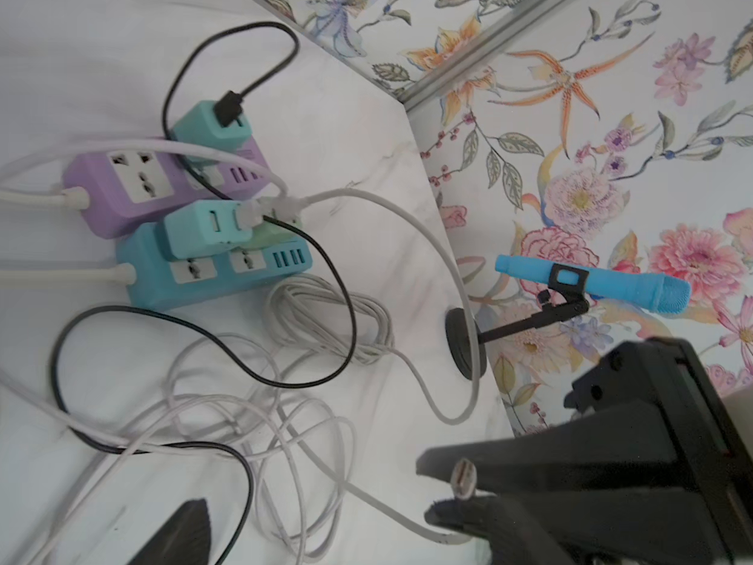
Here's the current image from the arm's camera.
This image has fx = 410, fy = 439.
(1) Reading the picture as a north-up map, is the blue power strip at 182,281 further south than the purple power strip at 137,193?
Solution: yes
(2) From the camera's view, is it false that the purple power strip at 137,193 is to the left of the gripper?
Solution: no
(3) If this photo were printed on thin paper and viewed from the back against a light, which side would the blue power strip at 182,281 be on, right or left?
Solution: right
